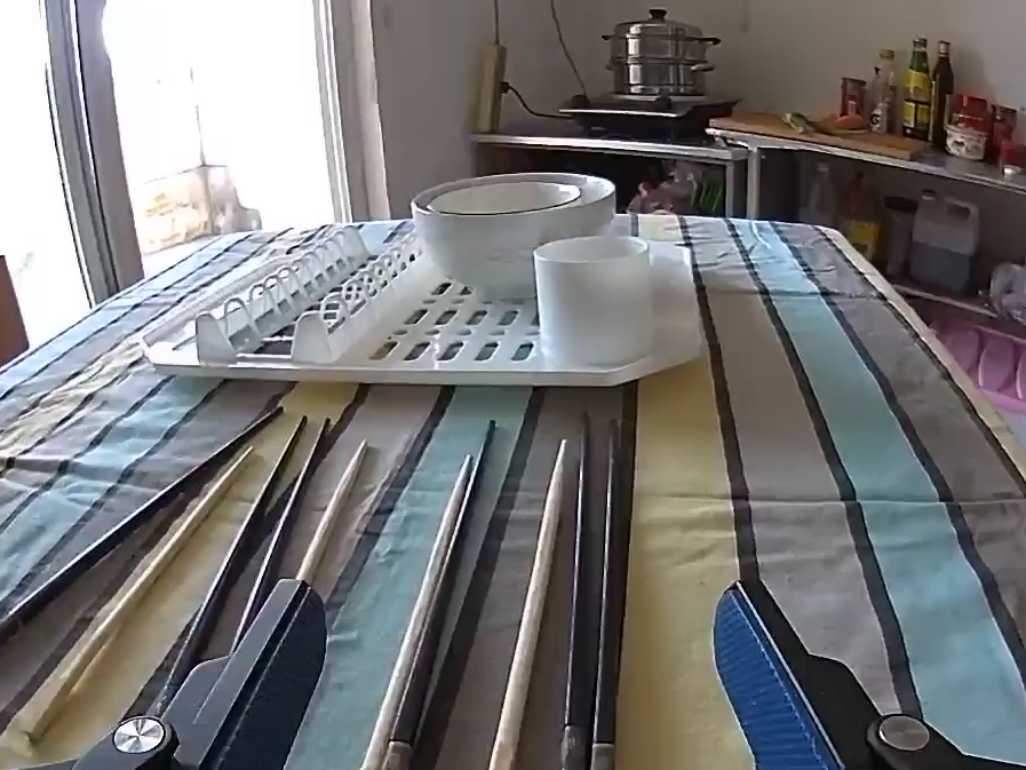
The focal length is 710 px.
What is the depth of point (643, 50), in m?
1.499
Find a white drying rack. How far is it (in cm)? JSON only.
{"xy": [389, 315], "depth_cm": 51.0}
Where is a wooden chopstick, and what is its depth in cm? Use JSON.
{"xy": [503, 754], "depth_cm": 19.2}
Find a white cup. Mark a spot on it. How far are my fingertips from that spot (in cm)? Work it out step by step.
Where the fingertips would meet: at (519, 609), depth ≈ 12.9 cm
White cup: at (591, 278), depth ≈ 37.9 cm
Ahead = object depth - fingertip depth = 37.9 - 12.9 = 25.0 cm
Right of the fingertips ≈ 4.1 cm
Down from the fingertips ≈ -11.0 cm
Total distance = √(ahead² + right² + down²) = √(25.0² + 4.1² + (-11.0)²) = 27.6 cm
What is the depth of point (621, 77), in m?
1.577
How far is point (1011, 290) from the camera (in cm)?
129.0
